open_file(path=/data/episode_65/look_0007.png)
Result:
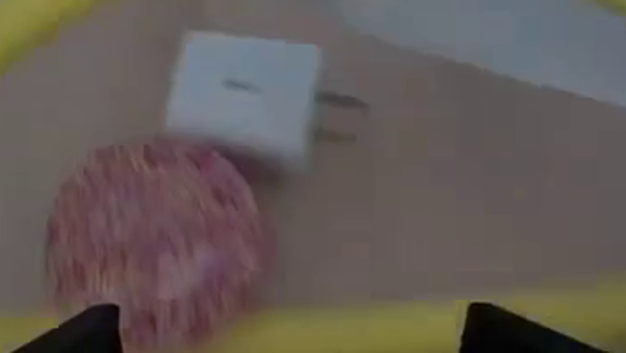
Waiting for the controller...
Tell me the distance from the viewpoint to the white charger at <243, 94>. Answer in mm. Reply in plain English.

By my estimate, the white charger at <243, 94> is 210 mm from the camera.

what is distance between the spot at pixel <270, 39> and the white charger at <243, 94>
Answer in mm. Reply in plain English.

The direct distance between the spot at pixel <270, 39> and the white charger at <243, 94> works out to 23 mm.

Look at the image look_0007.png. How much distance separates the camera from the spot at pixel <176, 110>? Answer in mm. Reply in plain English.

The camera sees the spot at pixel <176, 110> at a depth of 208 mm.

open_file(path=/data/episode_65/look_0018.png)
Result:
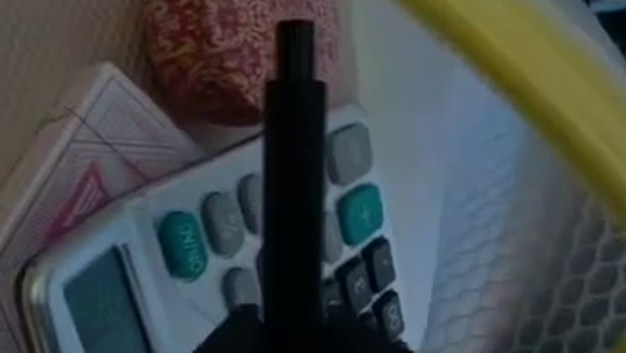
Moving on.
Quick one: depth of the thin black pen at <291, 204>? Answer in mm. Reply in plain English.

Relative to the camera, the thin black pen at <291, 204> sits at a depth of 92 mm.

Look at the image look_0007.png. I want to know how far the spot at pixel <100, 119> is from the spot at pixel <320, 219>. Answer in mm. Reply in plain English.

In the real scene, the spot at pixel <100, 119> and the spot at pixel <320, 219> are separated by 89 mm, point to point.

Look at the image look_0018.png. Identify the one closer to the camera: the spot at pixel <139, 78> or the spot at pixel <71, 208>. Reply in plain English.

Of the spot at pixel <71, 208> and the spot at pixel <139, 78>, the one nearer the lens is the spot at pixel <71, 208>.

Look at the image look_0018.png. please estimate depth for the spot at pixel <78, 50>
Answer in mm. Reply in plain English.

From the lens, the spot at pixel <78, 50> is about 163 mm away.

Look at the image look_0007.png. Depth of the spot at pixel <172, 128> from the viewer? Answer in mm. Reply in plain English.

The range from the camera to the spot at pixel <172, 128> is 207 mm.

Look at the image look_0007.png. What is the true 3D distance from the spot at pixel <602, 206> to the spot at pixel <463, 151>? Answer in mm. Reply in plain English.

From the spot at pixel <602, 206> to the spot at pixel <463, 151> it is 48 mm.

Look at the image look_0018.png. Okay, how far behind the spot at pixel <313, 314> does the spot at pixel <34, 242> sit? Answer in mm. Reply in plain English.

Taking the spot at pixel <313, 314> as the reference, the spot at pixel <34, 242> is farther away by 46 mm.

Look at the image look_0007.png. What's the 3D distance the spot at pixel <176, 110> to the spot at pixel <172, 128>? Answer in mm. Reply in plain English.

The spot at pixel <176, 110> and the spot at pixel <172, 128> are 7 mm apart.

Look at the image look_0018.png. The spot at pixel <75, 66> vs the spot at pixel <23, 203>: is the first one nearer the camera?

no

